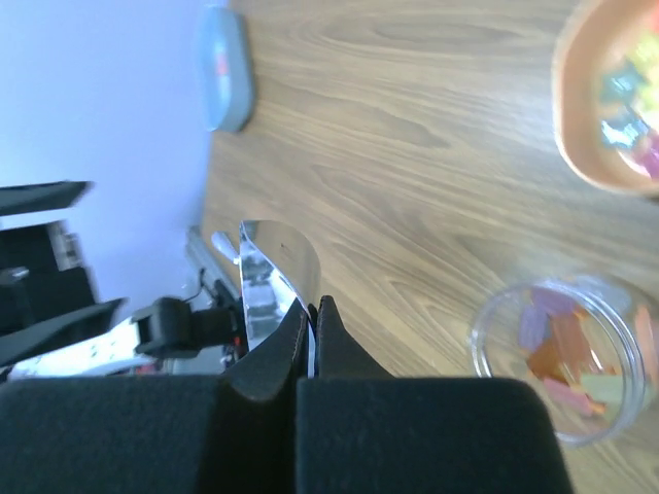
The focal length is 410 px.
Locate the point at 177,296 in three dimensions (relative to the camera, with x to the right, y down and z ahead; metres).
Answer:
(-0.351, 0.108, 0.915)

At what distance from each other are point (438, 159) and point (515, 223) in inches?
3.33

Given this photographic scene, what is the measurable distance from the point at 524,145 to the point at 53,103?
0.71 m

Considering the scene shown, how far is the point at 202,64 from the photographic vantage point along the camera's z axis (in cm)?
70.9

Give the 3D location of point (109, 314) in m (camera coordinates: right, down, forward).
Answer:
(-0.161, 0.047, 0.289)

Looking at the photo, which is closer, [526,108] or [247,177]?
[526,108]

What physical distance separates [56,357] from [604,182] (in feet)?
2.22

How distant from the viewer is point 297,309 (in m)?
0.13

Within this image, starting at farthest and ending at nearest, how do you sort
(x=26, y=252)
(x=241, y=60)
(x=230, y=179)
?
(x=230, y=179) → (x=241, y=60) → (x=26, y=252)

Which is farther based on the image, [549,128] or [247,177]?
[247,177]

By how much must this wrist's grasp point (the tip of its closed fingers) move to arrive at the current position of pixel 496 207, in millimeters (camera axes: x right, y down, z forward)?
(122, -49, 135)

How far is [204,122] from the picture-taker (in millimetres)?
779

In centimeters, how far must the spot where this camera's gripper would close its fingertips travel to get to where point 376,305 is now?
25.0

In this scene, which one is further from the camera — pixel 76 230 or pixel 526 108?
pixel 76 230

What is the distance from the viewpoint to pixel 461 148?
0.30m

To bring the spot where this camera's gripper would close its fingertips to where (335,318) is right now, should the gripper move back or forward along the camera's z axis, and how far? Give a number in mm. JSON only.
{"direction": "back", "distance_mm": 32}

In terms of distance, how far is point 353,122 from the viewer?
1.340ft

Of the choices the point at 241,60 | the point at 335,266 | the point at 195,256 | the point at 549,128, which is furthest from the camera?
the point at 195,256

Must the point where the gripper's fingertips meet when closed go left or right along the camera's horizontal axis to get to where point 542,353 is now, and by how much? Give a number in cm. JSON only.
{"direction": "right", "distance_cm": 13.1}

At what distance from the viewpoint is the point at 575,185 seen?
0.792 ft

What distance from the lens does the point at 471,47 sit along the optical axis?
0.969 ft

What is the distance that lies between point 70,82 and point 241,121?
29.6 centimetres

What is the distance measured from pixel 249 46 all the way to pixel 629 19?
0.51m

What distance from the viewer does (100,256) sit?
0.79 metres

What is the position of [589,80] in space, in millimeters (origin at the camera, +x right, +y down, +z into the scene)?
(150, -98, 232)

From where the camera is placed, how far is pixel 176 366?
0.88 meters

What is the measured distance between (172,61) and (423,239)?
23.72 inches
